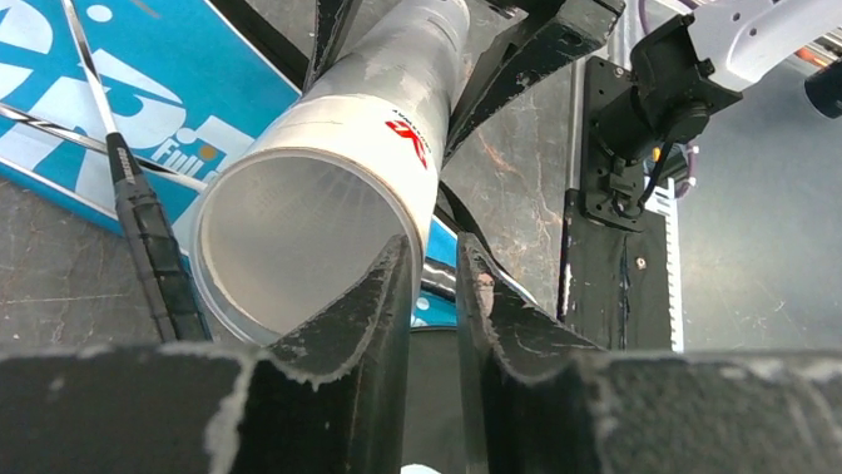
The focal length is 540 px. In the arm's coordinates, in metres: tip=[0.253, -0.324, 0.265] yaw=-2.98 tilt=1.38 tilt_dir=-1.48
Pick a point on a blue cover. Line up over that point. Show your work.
Blue cover: at (199, 93)
Where the gripper would land: (307, 372)
Offset right in the image ≈ -0.103 m
Offset up in the image ≈ 0.189 m
Image right, in the arm's axes = (cos(yaw), sin(yaw)) = (cos(-2.98), sin(-2.98)) = (-0.987, -0.161)
Image up, in the arm's axes = (-sin(yaw), cos(yaw)) = (0.161, -0.987)
Move = offset right · image right + offset up · image up = -0.103 · (-0.987, -0.161) + 0.189 · (0.161, -0.987) = (0.132, -0.170) m
Target = tip + move = (0.253, -0.324) + (0.132, -0.170) = (0.385, -0.494) m
Distance to move = √(0.132² + (-0.170)²) = 0.215 m
Lined up before the move (within 0.02 m)? 0.215 ≥ 0.02, so no
